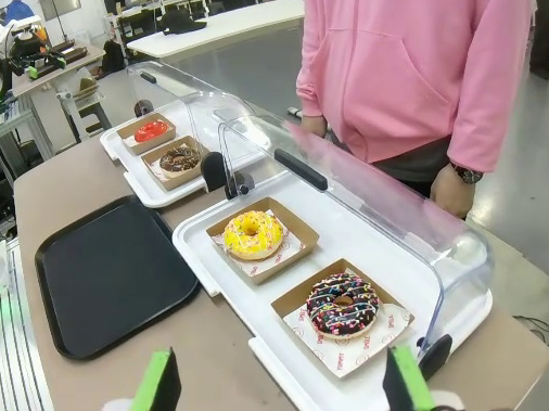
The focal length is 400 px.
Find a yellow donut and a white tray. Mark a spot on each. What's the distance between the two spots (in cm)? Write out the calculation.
Yellow donut: at (252, 235), depth ≈ 63.2 cm
White tray: at (317, 393), depth ≈ 43.2 cm
Gap across the image ≈ 20.0 cm
Depth gap = 63.2 − 43.2 = 20.0 cm
Distance = √(gap across the image² + depth gap²) = √(20.0² + 20.0²) = 28.3 cm
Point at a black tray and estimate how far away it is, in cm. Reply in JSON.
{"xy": [112, 273], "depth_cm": 68.8}
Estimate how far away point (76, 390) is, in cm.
51.6
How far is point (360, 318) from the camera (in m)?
0.46
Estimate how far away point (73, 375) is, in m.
0.54
